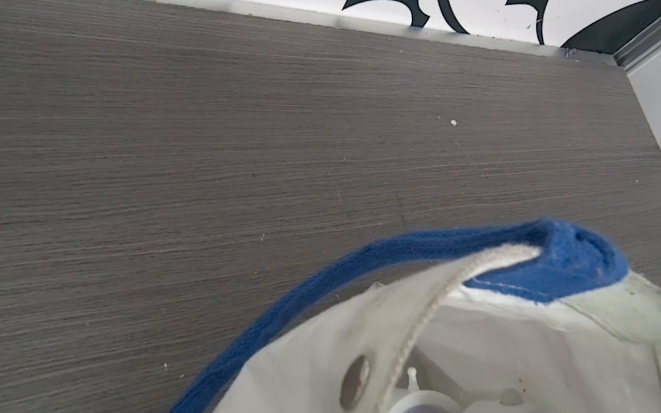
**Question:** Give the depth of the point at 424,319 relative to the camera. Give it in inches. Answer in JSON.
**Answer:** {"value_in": 4}

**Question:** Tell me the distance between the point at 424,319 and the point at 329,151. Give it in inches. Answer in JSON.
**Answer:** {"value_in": 13}

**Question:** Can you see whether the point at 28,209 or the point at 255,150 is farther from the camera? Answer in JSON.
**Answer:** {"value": "point at 255,150"}

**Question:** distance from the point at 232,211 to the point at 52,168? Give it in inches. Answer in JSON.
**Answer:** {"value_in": 5}

